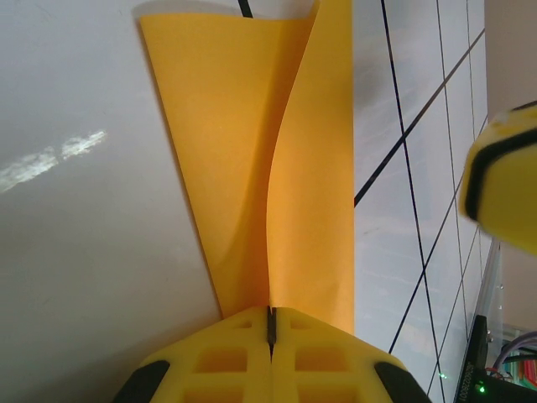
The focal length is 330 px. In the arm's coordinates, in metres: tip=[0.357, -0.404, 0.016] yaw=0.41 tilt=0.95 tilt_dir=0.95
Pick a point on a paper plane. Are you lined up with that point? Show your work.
Paper plane: pixel (252, 168)
Spot straight below the gripper: (253, 318)
Offset right in the picture ≈ -0.004 m
Offset up in the picture ≈ 0.043 m
Picture right, in the arm's axes = (cos(yaw), sin(yaw)) = (cos(0.41), sin(0.41)) = (0.917, 0.399)
Picture up, in the arm's axes = (-sin(yaw), cos(yaw)) = (-0.399, 0.917)
Move = offset right × picture right + offset up × picture up = -0.004 × (0.917, 0.399) + 0.043 × (-0.399, 0.917) = (-0.021, 0.038) m
Goal = tip + move = (0.357, -0.404) + (-0.021, 0.038) = (0.336, -0.366) m
Length of the move = √((-0.021)² + 0.038²) = 0.043 m
Lined up (within 0.02 m)? 0.043 ≥ 0.02, so no
